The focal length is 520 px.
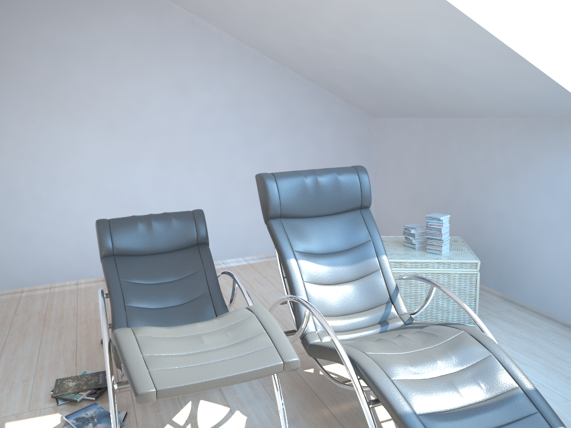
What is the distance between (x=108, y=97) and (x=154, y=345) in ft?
11.4

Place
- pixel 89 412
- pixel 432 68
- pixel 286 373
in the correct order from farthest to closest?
1. pixel 432 68
2. pixel 286 373
3. pixel 89 412

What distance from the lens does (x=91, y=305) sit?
4.53 metres

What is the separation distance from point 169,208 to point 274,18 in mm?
2207

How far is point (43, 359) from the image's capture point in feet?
11.7

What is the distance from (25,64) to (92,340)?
259cm

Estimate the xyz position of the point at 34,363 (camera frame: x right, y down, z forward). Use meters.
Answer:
(-1.70, 1.02, 3.49)

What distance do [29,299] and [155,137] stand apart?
1.92 meters

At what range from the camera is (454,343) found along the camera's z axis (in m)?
2.42

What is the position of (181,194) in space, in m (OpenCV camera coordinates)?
(-1.08, -0.20, 5.34)

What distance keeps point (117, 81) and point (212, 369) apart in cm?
376

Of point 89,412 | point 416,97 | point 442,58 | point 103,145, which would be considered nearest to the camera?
point 89,412

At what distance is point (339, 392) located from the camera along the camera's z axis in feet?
9.92

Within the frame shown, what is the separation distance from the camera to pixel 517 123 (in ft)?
13.3

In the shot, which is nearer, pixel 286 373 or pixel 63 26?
pixel 286 373

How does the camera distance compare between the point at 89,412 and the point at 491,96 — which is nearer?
the point at 89,412

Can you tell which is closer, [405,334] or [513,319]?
[405,334]

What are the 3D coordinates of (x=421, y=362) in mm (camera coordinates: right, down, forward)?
(603, 657, 2296)

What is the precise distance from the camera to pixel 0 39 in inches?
178

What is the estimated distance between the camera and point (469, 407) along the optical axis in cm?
211

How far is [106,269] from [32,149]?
7.07 feet

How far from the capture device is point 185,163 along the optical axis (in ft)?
17.4

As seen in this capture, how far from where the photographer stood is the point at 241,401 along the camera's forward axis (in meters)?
2.96
